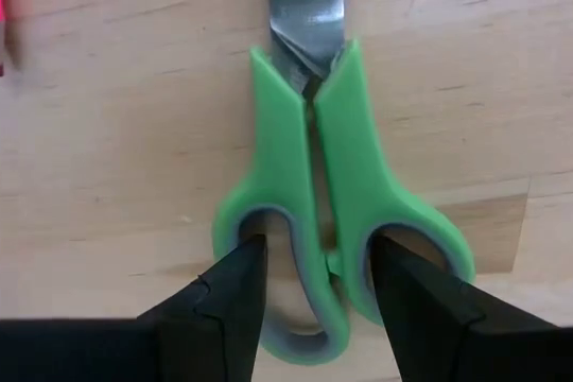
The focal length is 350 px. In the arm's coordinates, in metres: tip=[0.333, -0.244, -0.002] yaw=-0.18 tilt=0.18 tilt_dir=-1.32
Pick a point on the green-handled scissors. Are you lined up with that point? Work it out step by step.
Green-handled scissors: at (376, 205)
Spot straight below the gripper: (323, 254)
Offset right in the picture ≈ 0.012 m
Offset up in the picture ≈ 0.023 m
Picture right, in the arm's axes = (cos(yaw), sin(yaw)) = (cos(-0.18), sin(-0.18)) = (0.984, -0.179)
Picture up, in the arm's axes = (-sin(yaw), cos(yaw)) = (0.179, 0.984)
Move = offset right · picture right + offset up · picture up = 0.012 · (0.984, -0.179) + 0.023 · (0.179, 0.984) = (0.016, 0.020) m
New position = tip + move = (0.333, -0.244) + (0.016, 0.020) = (0.349, -0.224) m
Distance to move = √(0.016² + 0.020²) = 0.026 m
Lined up (within 0.02 m)? 0.026 ≥ 0.02, so no
